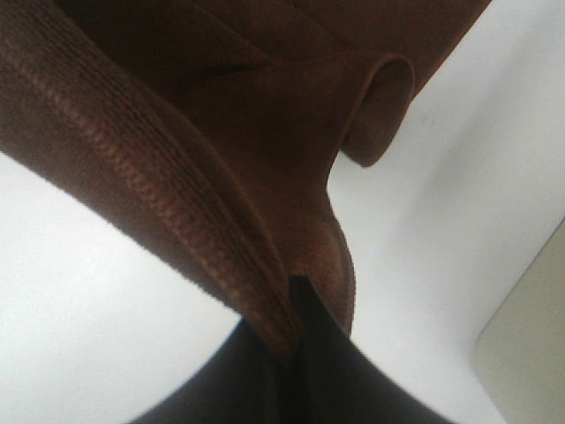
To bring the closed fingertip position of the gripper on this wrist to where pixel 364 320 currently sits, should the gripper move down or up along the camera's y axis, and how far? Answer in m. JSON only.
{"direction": "down", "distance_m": 0.057}

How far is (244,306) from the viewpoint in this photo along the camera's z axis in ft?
0.276

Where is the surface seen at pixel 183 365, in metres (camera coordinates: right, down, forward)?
(-0.072, 0.121, 0.320)

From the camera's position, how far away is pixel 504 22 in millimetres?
292

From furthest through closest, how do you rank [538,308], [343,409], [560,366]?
[538,308]
[560,366]
[343,409]

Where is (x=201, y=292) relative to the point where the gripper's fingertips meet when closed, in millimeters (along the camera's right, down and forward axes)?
(-57, 36, 191)

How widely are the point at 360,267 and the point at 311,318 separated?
0.739 ft

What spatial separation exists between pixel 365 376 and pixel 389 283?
0.252 metres

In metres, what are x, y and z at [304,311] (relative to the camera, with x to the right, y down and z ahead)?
(0.005, 0.025, 0.096)

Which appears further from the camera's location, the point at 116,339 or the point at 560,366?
the point at 116,339

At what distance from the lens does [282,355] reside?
0.082 meters

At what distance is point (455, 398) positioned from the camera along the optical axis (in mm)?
328

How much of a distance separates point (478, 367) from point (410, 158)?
6.31 inches

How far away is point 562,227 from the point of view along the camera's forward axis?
1.008 feet

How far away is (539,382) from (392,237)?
11.9 cm

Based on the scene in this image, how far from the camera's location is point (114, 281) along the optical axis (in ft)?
1.015

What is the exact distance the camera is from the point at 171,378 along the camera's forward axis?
321 mm

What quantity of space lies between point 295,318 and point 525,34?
11.29 inches

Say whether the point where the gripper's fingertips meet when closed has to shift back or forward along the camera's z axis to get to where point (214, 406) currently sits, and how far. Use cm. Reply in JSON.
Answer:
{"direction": "back", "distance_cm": 5.7}

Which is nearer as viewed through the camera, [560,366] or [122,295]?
[560,366]

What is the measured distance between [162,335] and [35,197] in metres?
0.128

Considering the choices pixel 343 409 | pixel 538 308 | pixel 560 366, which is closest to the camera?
pixel 343 409

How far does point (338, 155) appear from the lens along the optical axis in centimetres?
30.0

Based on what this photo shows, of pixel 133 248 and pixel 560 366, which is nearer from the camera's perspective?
pixel 560 366

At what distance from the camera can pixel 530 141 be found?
302mm

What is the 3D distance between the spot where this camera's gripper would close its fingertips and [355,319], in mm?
212

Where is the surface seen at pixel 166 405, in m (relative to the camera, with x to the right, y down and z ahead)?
(-0.017, 0.030, 0.064)
